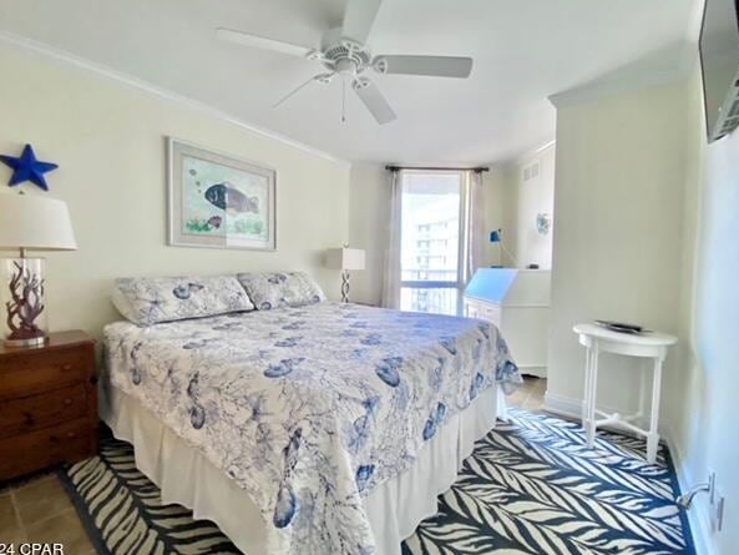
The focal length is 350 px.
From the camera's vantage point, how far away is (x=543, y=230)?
3972mm

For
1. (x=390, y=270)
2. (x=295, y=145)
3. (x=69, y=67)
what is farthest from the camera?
(x=390, y=270)

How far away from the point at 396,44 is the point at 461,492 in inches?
99.9

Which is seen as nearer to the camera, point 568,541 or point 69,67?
point 568,541

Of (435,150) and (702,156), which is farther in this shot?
(435,150)

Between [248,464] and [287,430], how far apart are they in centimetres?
24

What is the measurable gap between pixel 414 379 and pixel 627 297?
77.6 inches

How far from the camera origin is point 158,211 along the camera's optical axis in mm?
2701

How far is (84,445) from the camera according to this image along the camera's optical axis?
1.98m

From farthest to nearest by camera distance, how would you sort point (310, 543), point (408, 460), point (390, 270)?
point (390, 270)
point (408, 460)
point (310, 543)

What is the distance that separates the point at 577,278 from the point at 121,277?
338 cm

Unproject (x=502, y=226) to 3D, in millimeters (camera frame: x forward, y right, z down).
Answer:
(4833, 1791, -683)

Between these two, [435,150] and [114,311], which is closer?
[114,311]

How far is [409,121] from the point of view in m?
3.30

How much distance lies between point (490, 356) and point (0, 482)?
9.20ft

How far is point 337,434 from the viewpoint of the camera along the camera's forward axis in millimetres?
1071

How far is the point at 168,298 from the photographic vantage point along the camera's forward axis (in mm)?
2374

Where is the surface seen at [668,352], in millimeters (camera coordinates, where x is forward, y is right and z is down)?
(2425, 2004, 506)

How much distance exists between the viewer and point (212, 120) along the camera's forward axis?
3016 millimetres

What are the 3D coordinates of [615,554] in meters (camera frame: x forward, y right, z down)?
(1.44, 0.99, 1.12)

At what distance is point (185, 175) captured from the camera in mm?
2820

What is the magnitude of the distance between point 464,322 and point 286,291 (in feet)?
5.36

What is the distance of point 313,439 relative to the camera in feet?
3.53
